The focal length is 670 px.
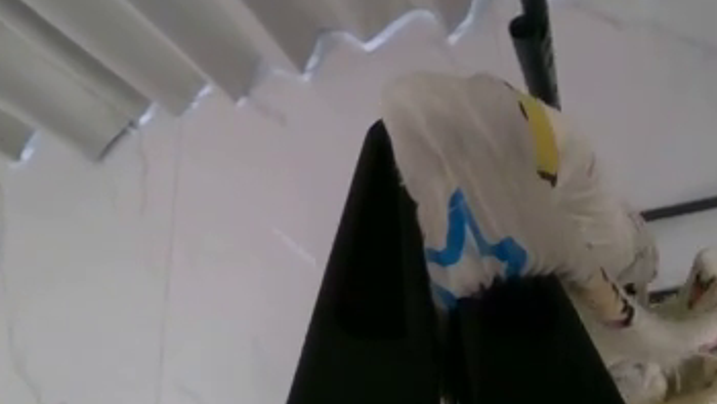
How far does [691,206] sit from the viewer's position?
3.772 ft

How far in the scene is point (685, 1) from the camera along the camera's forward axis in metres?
1.295

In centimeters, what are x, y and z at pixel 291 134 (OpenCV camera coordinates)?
(-14.8, -15.4, 150.7)

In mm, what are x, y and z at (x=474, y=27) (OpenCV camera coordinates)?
(259, -386, 1449)

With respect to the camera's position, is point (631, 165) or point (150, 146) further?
point (150, 146)

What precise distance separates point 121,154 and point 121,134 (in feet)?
0.197

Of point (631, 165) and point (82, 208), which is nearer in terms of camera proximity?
point (631, 165)

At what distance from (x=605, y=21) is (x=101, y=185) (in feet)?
3.999

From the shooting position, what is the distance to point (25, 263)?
5.307ft

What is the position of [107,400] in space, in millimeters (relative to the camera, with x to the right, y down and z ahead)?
(-516, 408, 1406)

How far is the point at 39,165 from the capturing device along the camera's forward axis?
1.722 m

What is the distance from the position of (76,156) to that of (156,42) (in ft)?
1.446

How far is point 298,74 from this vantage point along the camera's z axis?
60.97 inches

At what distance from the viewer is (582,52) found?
1.335 meters

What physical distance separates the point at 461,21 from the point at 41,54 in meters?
0.920

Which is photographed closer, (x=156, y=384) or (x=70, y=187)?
(x=156, y=384)

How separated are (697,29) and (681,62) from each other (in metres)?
0.080

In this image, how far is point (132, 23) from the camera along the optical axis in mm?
1372

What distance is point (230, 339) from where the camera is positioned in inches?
53.71

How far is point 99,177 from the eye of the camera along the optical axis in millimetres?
1643

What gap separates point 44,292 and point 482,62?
1130 millimetres
